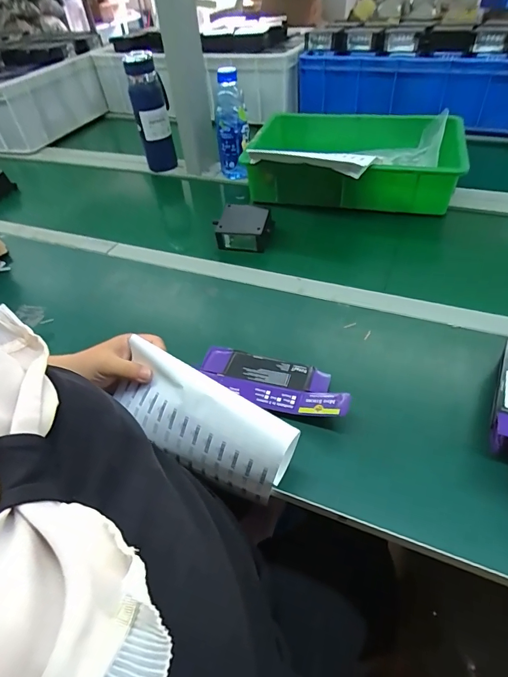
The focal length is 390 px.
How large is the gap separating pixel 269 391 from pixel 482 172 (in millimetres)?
933

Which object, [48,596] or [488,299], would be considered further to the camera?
[488,299]

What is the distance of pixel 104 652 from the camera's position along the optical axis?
15.7 centimetres

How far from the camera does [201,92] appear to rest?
0.924m

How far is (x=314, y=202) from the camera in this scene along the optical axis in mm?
784

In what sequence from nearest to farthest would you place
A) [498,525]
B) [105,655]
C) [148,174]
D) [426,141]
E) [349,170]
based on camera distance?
[105,655] → [498,525] → [349,170] → [426,141] → [148,174]

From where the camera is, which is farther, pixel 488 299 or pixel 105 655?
pixel 488 299

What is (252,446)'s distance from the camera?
366mm

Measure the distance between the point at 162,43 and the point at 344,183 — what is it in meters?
0.521

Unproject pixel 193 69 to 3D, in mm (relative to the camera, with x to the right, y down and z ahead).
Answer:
(-134, -603, 880)

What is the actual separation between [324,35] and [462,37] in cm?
33.8

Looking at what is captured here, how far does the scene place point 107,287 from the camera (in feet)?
2.463

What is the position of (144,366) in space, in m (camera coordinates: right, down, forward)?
(-0.120, 0.031, 0.432)

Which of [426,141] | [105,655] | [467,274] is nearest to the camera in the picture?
[105,655]

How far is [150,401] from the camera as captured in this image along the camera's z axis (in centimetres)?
42.8

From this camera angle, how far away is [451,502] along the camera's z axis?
1.244 ft

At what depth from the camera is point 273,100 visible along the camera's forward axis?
1134 mm

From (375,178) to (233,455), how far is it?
0.570 m

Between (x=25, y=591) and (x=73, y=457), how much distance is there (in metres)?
0.087

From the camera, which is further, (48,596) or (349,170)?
(349,170)

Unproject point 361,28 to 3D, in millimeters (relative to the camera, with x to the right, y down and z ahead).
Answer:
(265, -763, 970)

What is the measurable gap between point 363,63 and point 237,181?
1.512ft

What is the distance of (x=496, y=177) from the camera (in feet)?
3.332
